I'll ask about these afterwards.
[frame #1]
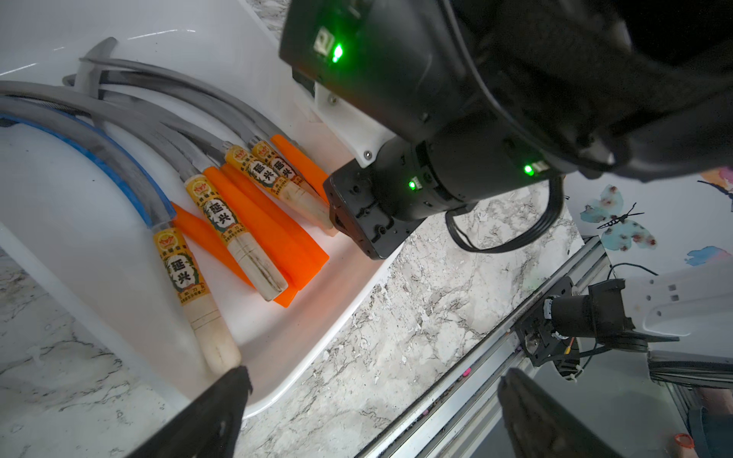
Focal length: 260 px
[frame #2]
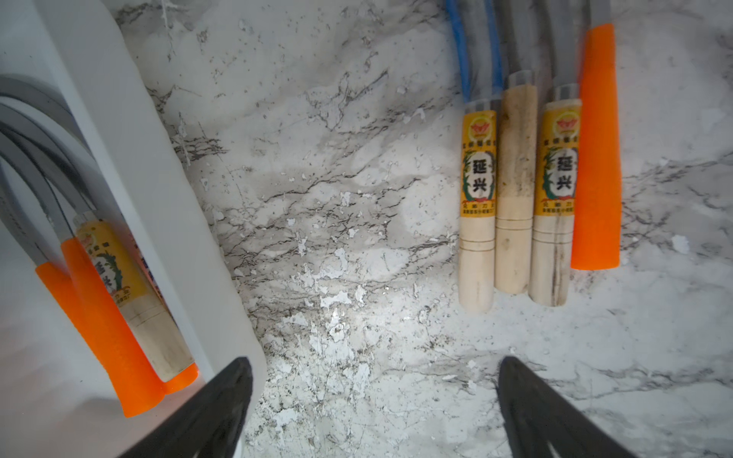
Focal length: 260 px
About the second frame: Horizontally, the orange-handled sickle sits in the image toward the right.
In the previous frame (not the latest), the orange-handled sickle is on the left.
